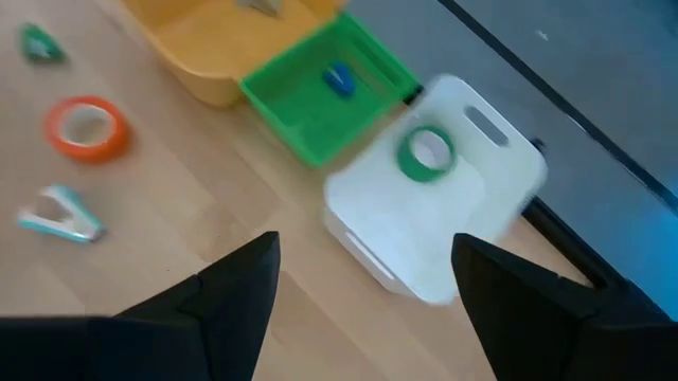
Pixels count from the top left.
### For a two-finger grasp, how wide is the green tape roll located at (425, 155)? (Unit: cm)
Just about 6.3cm.

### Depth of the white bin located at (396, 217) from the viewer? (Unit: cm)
Estimated at 37.0cm.

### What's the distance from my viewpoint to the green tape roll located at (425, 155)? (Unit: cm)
That's 37.9cm.

